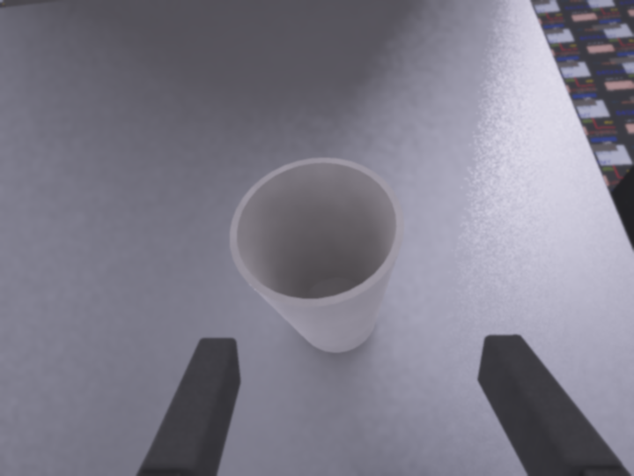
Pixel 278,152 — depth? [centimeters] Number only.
32.2
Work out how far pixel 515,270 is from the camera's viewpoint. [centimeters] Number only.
24.5
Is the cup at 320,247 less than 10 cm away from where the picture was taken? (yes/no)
No.
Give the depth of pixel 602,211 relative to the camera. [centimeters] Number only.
25.8
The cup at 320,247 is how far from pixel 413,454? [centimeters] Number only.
11.8
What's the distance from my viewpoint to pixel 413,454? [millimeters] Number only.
201
